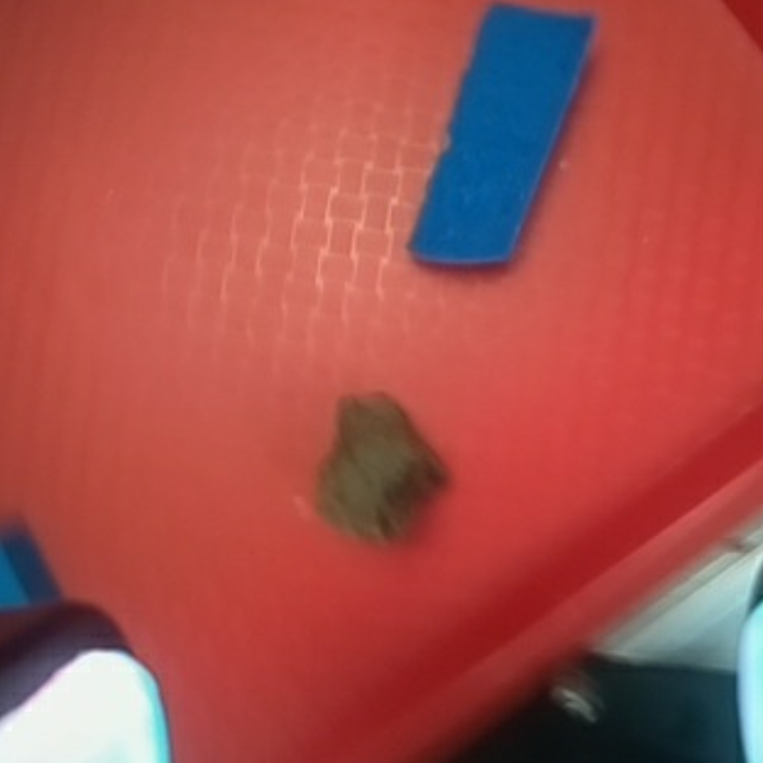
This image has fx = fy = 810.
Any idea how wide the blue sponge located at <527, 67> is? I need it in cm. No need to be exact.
3 centimeters
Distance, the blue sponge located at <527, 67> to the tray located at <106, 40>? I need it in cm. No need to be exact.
12 centimeters
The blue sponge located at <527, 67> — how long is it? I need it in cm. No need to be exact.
7 centimeters
